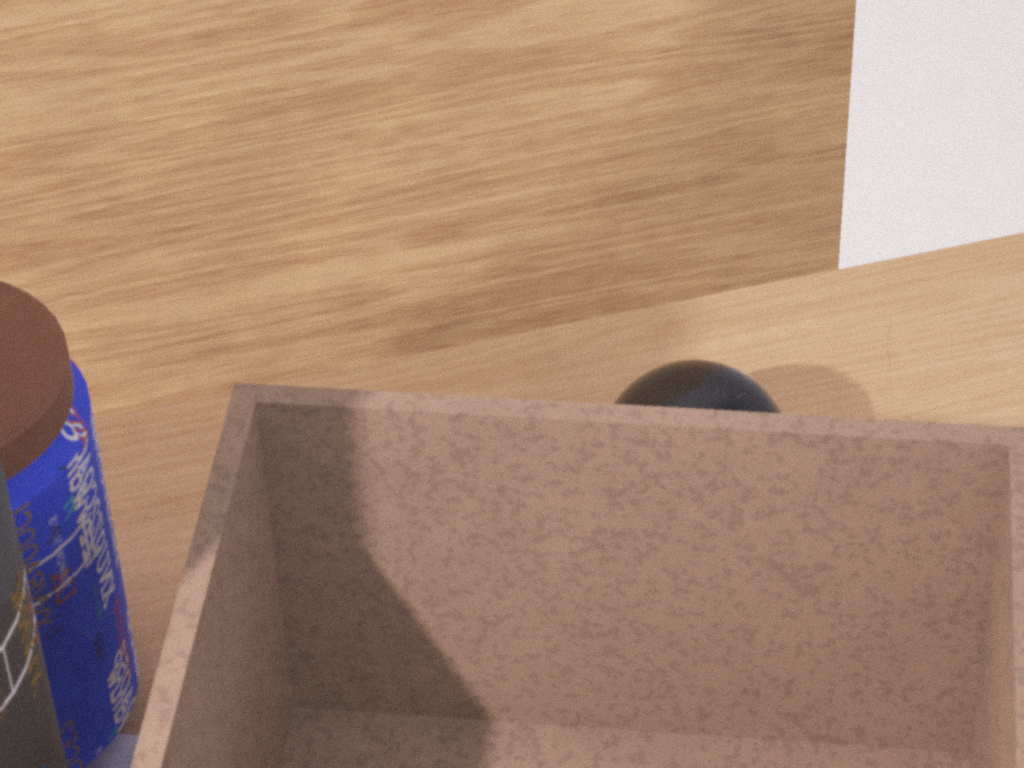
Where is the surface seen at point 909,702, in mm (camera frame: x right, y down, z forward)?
(107, 85, 755)

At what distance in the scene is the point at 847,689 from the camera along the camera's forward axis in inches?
29.69

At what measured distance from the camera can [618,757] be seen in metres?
0.77

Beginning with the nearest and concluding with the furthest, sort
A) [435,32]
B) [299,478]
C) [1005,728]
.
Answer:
1. [1005,728]
2. [299,478]
3. [435,32]

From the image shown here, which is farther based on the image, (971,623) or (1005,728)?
(971,623)

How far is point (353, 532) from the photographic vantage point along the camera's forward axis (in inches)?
28.90

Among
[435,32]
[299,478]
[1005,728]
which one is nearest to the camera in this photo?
[1005,728]

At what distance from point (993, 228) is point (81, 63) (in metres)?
1.15

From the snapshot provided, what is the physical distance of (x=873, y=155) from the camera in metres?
2.20

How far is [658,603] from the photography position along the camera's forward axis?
2.426 ft

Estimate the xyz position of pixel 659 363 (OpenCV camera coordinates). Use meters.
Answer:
(0.047, -0.006, 0.889)

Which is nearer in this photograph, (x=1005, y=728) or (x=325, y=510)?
(x=1005, y=728)

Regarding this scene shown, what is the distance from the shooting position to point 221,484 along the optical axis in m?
0.68

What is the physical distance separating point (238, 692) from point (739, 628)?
0.14m

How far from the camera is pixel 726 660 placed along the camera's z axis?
75.2 centimetres

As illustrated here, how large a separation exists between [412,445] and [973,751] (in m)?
0.18

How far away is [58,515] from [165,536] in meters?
0.13

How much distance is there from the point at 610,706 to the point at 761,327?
0.18 meters

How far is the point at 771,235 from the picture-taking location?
126.8cm

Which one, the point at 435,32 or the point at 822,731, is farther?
the point at 435,32

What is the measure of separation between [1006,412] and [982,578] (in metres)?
0.16

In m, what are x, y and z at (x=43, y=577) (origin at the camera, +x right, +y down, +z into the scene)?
(-0.119, 0.049, 0.714)

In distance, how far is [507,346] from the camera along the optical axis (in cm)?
89.7
